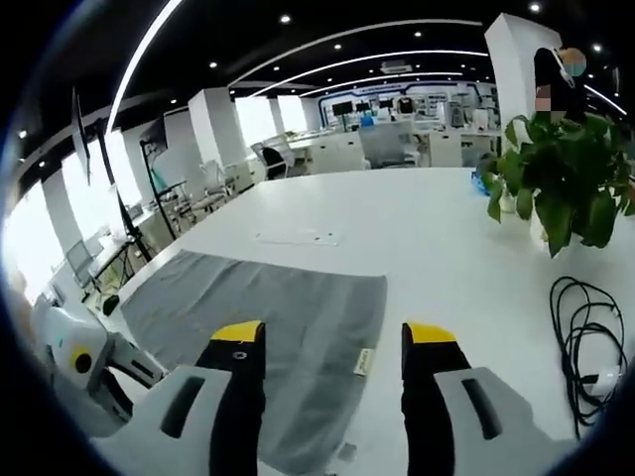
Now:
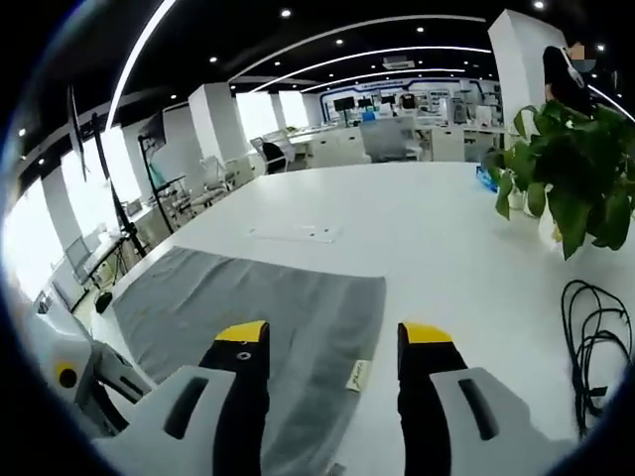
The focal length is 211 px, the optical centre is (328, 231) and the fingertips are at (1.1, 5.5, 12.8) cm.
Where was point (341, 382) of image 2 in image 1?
[349, 369]
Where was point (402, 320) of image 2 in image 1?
[406, 321]
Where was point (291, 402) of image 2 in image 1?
[302, 391]
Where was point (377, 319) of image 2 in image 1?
[379, 314]
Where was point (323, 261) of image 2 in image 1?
[329, 262]
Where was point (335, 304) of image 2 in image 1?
[341, 302]
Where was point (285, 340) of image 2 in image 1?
[295, 337]
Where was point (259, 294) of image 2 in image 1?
[270, 294]
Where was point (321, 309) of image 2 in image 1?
[328, 307]
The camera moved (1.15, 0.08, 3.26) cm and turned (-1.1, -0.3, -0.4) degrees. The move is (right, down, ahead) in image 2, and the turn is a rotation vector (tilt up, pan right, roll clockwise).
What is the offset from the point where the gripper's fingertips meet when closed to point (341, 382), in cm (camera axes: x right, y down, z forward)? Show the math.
Match in image 1: (349, 369)
Lens distortion: too large to triangulate
Estimated depth: about 18.8 cm
Right of the camera: about 1.4 cm
Down from the camera: about 16.6 cm
From the fingertips = (right, down, depth) - fingertips = (1.4, 16.6, 18.8) - (1.1, 5.5, 12.8) = (0.3, 11.1, 6.0) cm
Is that point where the fingertips would close? no
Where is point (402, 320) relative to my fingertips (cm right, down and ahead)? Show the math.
Match in image 1: (406, 321)
Lens distortion: too large to triangulate
Estimated depth: about 24.2 cm
Right of the camera: about 9.5 cm
Down from the camera: about 11.4 cm
From the fingertips = (right, down, depth) - fingertips = (9.5, 11.4, 24.2) - (1.1, 5.5, 12.8) = (8.4, 5.9, 11.4) cm
Is that point where the fingertips would close? no
